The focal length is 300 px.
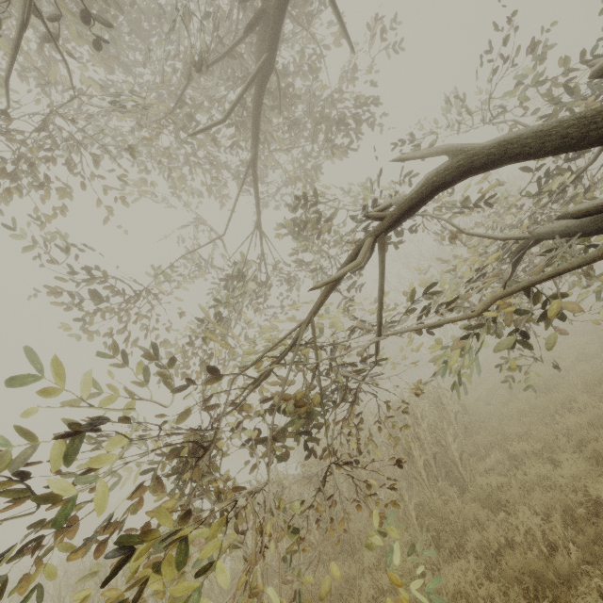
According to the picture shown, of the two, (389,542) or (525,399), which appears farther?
(525,399)

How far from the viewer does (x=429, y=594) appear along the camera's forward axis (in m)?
2.42

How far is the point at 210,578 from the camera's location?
6215 mm

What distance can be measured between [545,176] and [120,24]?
8092mm

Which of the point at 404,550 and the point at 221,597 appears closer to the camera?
the point at 404,550

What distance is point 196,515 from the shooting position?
7.84 ft

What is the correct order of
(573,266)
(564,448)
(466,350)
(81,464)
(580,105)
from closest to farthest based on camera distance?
(573,266) → (466,350) → (81,464) → (580,105) → (564,448)

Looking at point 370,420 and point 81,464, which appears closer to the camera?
point 81,464

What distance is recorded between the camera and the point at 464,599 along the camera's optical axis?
11.5 feet

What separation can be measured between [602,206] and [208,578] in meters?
8.58

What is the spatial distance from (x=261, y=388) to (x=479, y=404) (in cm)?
1006

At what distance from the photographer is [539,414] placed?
766cm

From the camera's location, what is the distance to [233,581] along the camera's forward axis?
6.37 metres

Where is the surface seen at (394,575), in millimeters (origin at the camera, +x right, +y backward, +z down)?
(732, -2379, 2160)

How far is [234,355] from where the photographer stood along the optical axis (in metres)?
3.78

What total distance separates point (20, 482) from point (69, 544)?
2.71 ft

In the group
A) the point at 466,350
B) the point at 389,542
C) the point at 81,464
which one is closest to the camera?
the point at 466,350

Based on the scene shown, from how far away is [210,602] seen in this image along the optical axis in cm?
204

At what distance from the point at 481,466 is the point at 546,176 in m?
5.56

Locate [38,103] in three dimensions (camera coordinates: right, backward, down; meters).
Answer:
(-4.31, -4.93, -3.25)

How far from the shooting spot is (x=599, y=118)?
1666 millimetres

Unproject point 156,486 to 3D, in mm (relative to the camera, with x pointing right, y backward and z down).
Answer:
(-1185, -2471, 1517)
